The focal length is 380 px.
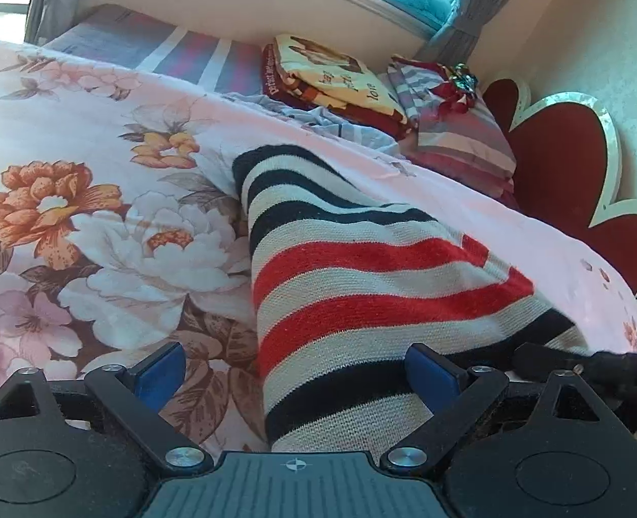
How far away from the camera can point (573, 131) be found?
49.21 inches

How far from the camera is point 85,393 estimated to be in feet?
0.260

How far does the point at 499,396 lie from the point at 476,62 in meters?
2.119

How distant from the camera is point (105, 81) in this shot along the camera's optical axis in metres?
0.306

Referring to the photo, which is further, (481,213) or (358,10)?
(358,10)

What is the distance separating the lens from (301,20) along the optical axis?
150.1 cm

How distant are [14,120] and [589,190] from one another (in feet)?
5.268

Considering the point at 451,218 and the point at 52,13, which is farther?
the point at 52,13

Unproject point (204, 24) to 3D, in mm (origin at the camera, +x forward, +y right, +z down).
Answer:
(1426, -503, -1067)

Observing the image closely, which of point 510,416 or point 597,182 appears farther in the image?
point 597,182

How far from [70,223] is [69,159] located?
0.224ft

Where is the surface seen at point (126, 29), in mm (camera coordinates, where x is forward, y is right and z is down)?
(1147, -740, -902)

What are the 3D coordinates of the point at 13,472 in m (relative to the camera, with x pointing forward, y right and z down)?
(0.042, -0.053, 0.038)

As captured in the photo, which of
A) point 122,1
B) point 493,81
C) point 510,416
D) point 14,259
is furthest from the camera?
point 493,81

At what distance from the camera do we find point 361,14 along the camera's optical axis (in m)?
1.527

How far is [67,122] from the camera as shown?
254mm

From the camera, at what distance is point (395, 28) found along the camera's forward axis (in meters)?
1.596

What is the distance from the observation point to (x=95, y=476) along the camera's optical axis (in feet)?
0.158

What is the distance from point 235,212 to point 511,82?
1.924 metres

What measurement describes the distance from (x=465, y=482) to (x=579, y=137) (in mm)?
1656

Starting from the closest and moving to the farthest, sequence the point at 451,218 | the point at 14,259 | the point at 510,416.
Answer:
the point at 510,416 → the point at 14,259 → the point at 451,218

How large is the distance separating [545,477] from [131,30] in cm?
163.5

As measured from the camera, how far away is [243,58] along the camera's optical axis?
53.37 inches
